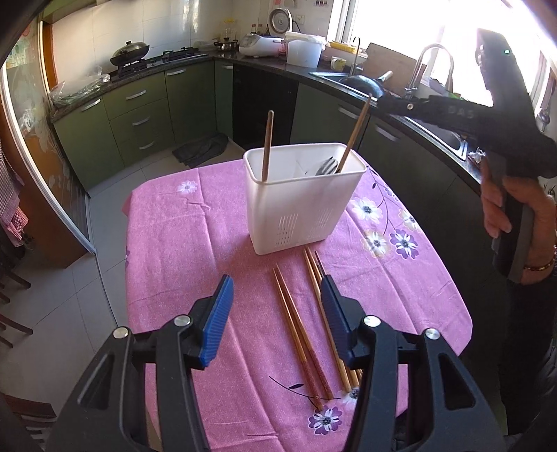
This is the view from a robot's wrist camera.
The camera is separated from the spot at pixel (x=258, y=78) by 102.1 cm.
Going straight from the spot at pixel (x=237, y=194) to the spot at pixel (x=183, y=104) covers 143.5 cm.
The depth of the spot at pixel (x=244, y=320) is 27.3 cm.
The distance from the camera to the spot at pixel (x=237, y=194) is 40.9 cm.
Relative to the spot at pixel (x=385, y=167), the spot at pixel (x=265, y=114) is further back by 40.7 cm.
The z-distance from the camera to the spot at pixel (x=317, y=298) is 30.1 cm.
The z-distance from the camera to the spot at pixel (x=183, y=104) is 134.2 cm.
